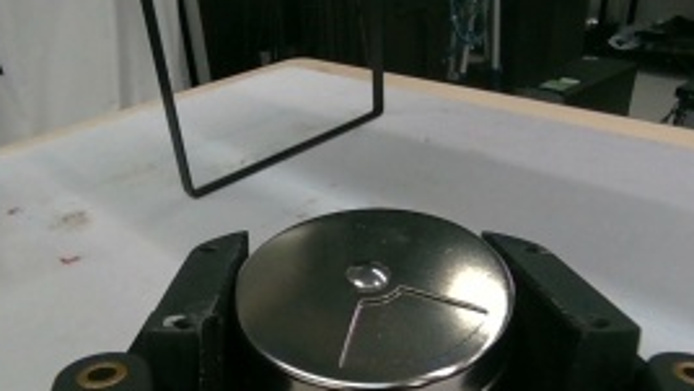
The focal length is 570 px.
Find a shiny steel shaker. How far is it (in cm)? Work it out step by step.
Pixel: (376, 288)
Opposite edges: (247, 383), (498, 383)
Size in pixels = 498 - 247 = 251 px
True size: about 3.4 cm
Distance = focal length * true size / size in pixels = 570 * 3.4 / 251 = 7.7 cm
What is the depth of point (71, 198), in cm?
40.2
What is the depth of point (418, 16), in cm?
198.9
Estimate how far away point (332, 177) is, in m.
0.39
